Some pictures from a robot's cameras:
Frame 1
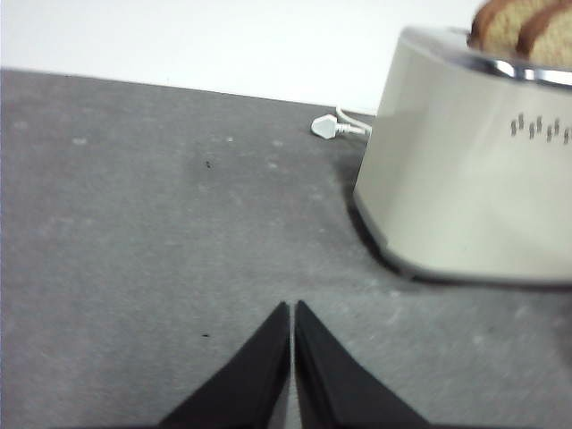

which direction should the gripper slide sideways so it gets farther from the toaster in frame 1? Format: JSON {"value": "left"}
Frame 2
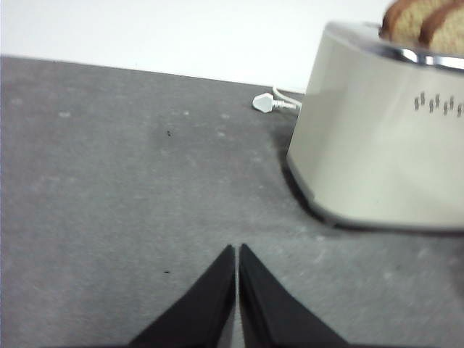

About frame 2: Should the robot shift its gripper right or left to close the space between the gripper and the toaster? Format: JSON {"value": "right"}
